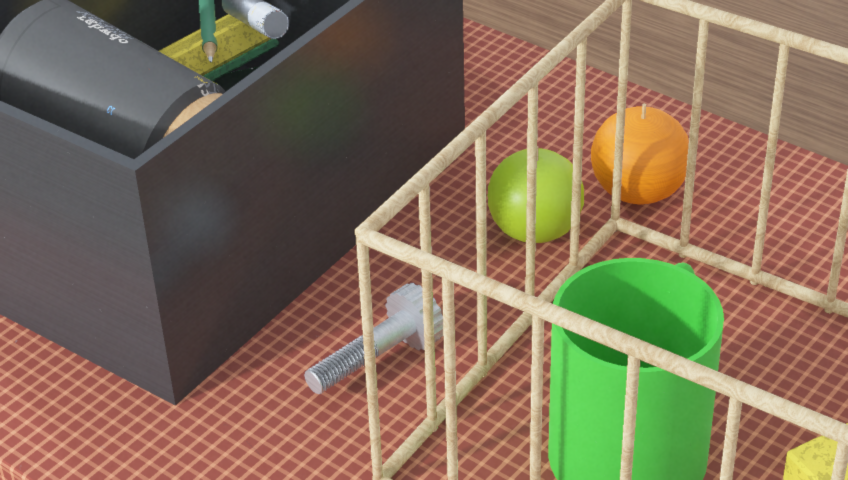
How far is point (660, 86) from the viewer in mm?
2689

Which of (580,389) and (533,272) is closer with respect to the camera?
(580,389)

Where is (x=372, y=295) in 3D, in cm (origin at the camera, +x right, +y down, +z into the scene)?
(-3.2, 3.4, 103.7)

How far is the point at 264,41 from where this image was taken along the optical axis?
108.7 cm

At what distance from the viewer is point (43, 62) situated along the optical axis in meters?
0.955

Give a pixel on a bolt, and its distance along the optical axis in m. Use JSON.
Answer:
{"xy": [386, 338], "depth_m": 0.971}

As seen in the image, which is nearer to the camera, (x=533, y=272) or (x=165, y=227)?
(x=165, y=227)

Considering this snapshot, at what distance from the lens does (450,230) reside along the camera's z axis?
42.68 inches

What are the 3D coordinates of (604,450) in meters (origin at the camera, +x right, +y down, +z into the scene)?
(0.094, 0.109, 0.868)

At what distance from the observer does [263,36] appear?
1.085 meters

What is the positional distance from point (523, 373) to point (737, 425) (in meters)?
0.268

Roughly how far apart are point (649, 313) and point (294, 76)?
0.240 metres

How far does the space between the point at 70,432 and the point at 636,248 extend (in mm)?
369

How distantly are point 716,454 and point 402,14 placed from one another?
32.5 cm

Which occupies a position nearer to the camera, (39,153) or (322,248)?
(39,153)

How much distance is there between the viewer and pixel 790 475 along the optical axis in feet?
2.925

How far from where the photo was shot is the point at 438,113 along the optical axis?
1105 mm

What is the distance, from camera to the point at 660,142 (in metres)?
1.061

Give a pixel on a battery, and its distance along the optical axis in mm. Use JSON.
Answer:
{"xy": [258, 16], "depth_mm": 1044}
